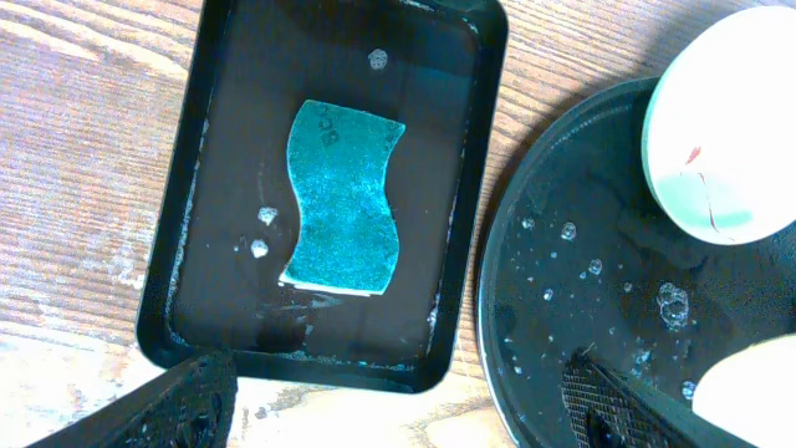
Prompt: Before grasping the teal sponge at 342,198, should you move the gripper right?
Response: nope

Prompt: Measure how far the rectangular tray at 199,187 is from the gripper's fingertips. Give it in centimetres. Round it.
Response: The gap is 22 centimetres.

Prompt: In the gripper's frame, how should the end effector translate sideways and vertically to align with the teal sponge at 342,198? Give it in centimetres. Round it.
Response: In the gripper frame, pointing the fingers straight at the teal sponge at 342,198 calls for a shift of 4 centimetres left and 3 centimetres down.

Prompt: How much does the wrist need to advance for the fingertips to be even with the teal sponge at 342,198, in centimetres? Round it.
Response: It's 19 centimetres.

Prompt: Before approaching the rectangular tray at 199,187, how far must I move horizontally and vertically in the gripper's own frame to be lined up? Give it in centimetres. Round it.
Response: The gripper should go 13 centimetres left and 2 centimetres down.

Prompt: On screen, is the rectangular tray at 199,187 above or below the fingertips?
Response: In the shot, the rectangular tray at 199,187 is above the fingertips.

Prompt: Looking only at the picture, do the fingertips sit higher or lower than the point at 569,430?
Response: The fingertips are higher in the picture.

